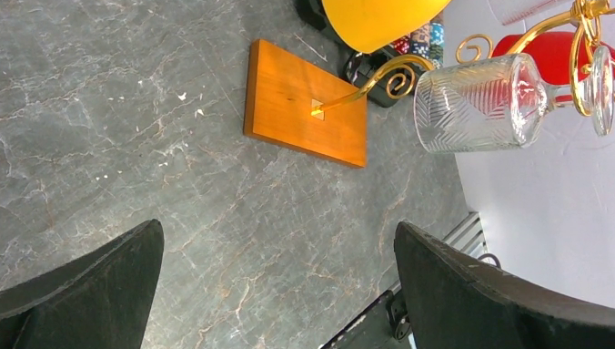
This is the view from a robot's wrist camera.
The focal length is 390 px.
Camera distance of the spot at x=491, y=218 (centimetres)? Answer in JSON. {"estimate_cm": 89.9}
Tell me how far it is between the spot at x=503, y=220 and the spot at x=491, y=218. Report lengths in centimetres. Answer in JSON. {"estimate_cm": 2.5}
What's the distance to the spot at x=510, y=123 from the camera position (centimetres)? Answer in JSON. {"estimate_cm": 27.1}
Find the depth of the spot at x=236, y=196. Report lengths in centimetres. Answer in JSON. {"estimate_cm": 44.6}
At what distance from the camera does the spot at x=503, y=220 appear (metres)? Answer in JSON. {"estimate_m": 0.882}
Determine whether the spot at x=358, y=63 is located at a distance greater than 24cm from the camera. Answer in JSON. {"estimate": true}
